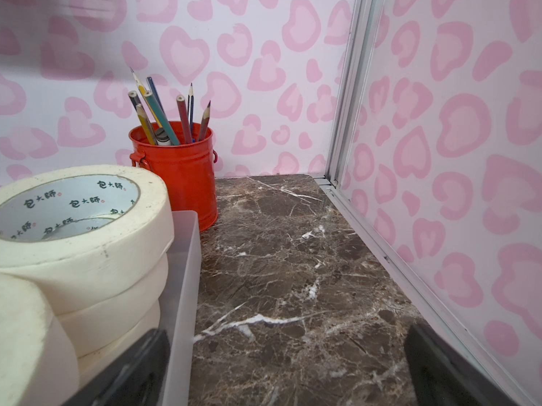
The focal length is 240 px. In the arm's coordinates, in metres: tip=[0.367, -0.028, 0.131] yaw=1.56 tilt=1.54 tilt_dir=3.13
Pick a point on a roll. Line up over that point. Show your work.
Roll: at (64, 214)
Spot straight below the gripper: below the image
Offset right in the image ≈ -0.179 m
Offset up in the image ≈ 0.109 m
Image right, in the arm's axes = (cos(yaw), sin(yaw)) = (cos(1.56), sin(1.56)) = (0.011, 1.000)
Image up, in the arm's axes = (-sin(yaw), cos(yaw)) = (-1.000, 0.011)
Move = offset right × image right + offset up × image up = -0.179 × (0.011, 1.000) + 0.109 × (-1.000, 0.011) = (-0.111, -0.178) m
Target = tip + move = (0.367, -0.028) + (-0.111, -0.178) = (0.256, -0.206) m
Distance to move = √((-0.111)² + (-0.178)²) = 0.210 m
Lined up before the move (within 0.02 m)? 0.210 ≥ 0.02, so no
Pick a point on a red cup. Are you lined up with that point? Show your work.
Red cup: at (182, 164)
Spot straight below the gripper: below the image
Offset right in the image ≈ -0.114 m
Offset up in the image ≈ 0.200 m
Image right, in the arm's axes = (cos(yaw), sin(yaw)) = (cos(1.56), sin(1.56)) = (0.011, 1.000)
Image up, in the arm's axes = (-sin(yaw), cos(yaw)) = (-1.000, 0.011)
Move = offset right × image right + offset up × image up = -0.114 × (0.011, 1.000) + 0.200 × (-1.000, 0.011) = (-0.201, -0.112) m
Target = tip + move = (0.367, -0.028) + (-0.201, -0.112) = (0.166, -0.140) m
Distance to move = √((-0.201)² + (-0.112)²) = 0.230 m
Lined up (within 0.02 m)? 0.230 ≥ 0.02, so no
